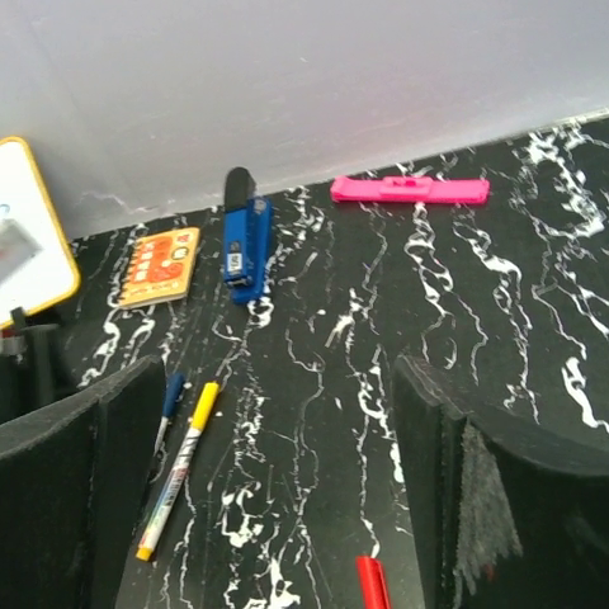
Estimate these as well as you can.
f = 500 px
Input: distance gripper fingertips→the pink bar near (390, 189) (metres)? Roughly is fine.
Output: The pink bar near (390, 189) is located 0.40m from the end effector's fingertips.
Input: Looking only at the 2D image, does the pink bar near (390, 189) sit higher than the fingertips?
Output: Yep.
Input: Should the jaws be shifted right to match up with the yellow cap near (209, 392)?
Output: Nope
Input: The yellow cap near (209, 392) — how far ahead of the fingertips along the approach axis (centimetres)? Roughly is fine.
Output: The gripper's remaining advance to be level with the yellow cap near (209, 392) is 13cm.
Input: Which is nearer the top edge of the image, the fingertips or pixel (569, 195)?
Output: Pixel (569, 195) is nearer the top of the image than the fingertips.
